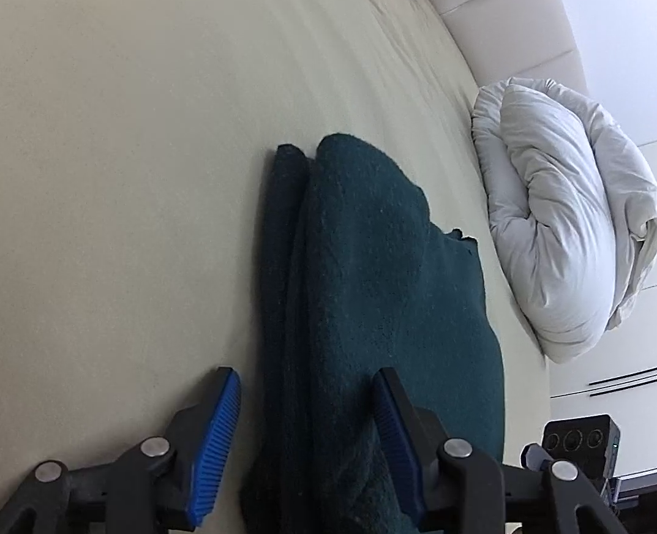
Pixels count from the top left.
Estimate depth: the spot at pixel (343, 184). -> roughly 6.1 inches
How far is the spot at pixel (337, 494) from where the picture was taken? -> roughly 4.0 inches
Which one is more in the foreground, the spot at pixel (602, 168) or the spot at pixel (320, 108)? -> the spot at pixel (320, 108)
